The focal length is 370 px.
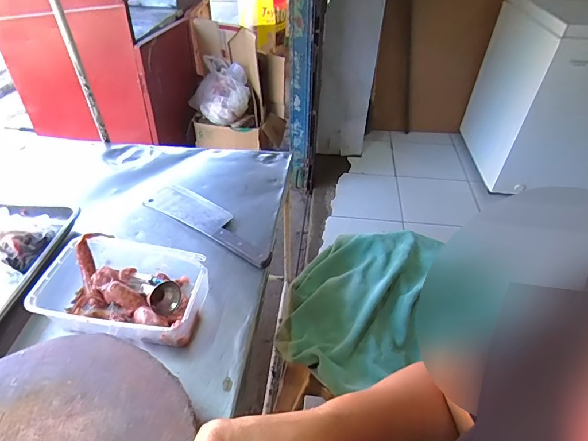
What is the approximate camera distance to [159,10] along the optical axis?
182.4 cm

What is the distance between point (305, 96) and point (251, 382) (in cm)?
113.7

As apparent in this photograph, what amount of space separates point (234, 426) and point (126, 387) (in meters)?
0.252

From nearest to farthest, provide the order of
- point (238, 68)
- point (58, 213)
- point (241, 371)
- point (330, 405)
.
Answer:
point (330, 405) → point (241, 371) → point (58, 213) → point (238, 68)

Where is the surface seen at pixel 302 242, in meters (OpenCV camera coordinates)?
(0.039, 0.102, 1.758)

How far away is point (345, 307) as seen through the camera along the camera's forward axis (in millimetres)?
757

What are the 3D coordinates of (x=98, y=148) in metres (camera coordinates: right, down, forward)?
(-0.557, -0.205, 1.063)

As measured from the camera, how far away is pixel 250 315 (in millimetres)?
628

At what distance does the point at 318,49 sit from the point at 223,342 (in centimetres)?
125.7

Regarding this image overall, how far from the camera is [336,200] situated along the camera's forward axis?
1.853 m

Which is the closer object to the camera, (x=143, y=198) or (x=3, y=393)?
(x=3, y=393)

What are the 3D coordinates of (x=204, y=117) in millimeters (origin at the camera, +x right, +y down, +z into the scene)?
(-443, -511, 1849)

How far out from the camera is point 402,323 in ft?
2.413

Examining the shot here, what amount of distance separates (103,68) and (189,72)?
432mm

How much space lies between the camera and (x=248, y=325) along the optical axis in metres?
0.614

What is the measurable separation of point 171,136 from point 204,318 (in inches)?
56.28

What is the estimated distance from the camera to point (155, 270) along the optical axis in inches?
26.75

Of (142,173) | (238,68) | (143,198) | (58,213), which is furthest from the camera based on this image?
(238,68)

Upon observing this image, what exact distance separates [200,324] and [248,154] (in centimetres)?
53.2

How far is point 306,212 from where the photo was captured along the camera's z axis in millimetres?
1869

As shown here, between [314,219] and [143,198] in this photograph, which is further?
[314,219]

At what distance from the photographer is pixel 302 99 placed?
63.54 inches

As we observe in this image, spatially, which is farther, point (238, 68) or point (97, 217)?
point (238, 68)
